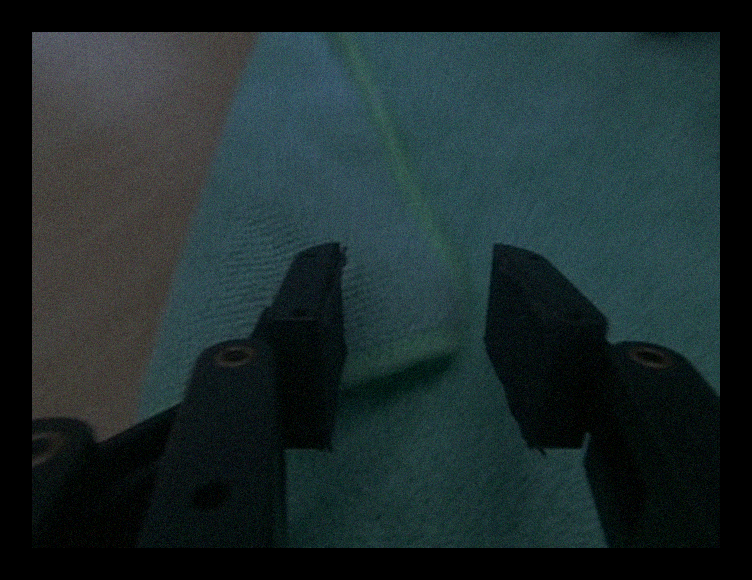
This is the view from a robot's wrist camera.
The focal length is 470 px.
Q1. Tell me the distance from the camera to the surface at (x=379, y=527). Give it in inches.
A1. 4.2 in.

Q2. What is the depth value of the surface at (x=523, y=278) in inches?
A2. 3.4 in.

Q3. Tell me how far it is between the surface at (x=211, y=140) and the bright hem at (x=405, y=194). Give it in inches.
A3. 2.7 in.

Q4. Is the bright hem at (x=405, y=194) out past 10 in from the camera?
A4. No.

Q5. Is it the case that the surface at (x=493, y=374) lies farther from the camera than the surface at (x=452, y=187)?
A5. No.

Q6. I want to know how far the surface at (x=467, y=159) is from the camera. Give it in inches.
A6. 6.0 in.

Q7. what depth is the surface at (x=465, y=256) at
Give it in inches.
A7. 5.3 in.

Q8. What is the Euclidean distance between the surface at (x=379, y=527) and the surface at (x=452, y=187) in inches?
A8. 3.9 in.

